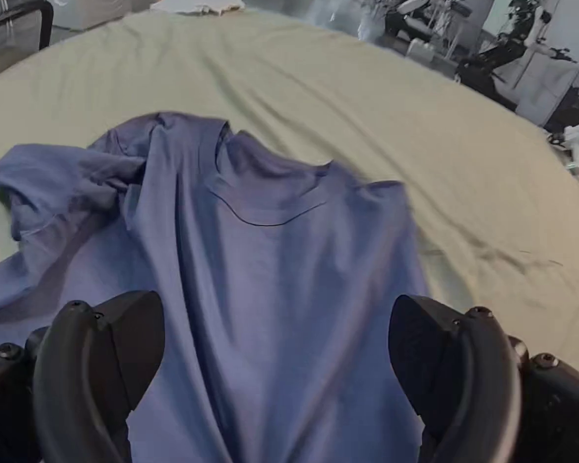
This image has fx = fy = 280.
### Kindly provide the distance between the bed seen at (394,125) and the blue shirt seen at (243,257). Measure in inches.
approximately 14.6in

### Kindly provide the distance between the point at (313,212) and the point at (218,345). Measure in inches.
approximately 5.9in

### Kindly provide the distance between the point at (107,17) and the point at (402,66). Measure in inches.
approximately 88.8in

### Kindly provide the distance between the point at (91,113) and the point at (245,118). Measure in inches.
approximately 8.8in

